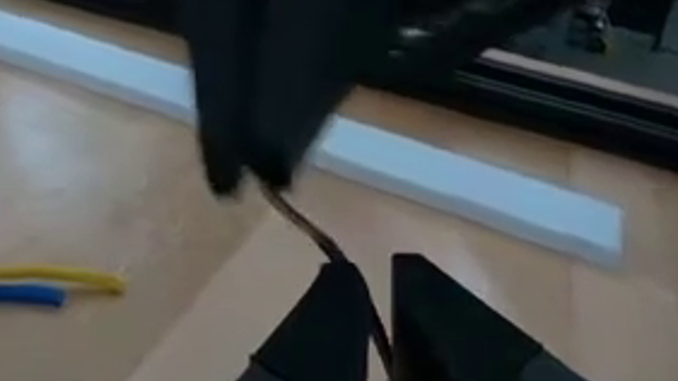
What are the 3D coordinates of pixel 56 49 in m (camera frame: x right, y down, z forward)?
(-0.163, -0.081, 0.438)

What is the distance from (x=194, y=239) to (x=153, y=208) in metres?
0.03

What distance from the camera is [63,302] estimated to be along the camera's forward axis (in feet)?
0.82

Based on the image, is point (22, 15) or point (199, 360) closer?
point (199, 360)

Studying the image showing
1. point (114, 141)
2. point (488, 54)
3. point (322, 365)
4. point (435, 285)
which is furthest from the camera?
point (488, 54)

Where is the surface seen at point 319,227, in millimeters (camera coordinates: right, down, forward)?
(-9, 16, 329)

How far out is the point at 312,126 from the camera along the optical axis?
109 millimetres

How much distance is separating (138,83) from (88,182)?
0.11 metres

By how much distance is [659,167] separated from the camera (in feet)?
1.57

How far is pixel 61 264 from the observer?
0.27m

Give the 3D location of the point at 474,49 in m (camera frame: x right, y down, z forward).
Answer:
(0.082, -0.087, 0.482)

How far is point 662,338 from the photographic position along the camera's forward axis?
1.013ft

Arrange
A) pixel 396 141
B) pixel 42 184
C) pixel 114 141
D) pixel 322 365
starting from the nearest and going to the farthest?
1. pixel 322 365
2. pixel 42 184
3. pixel 114 141
4. pixel 396 141

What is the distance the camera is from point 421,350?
0.273 ft

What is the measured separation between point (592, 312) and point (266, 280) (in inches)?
5.11

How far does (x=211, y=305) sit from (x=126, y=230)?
5.5 centimetres

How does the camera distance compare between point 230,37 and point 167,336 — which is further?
point 167,336

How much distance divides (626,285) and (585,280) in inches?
0.74

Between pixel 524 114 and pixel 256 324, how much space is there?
0.28 meters

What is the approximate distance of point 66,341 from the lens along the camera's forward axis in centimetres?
23.4

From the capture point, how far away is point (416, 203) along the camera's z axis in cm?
36.8

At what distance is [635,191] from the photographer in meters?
0.43

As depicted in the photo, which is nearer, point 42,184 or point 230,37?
point 230,37
